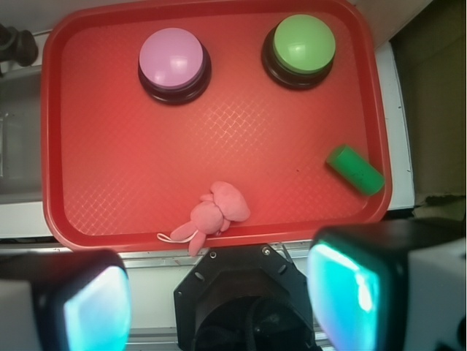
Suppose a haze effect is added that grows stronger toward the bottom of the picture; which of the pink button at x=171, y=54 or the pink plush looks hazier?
the pink plush
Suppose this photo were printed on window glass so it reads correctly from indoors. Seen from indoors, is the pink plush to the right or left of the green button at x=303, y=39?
left
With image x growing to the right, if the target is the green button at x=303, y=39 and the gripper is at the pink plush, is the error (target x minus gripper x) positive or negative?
positive
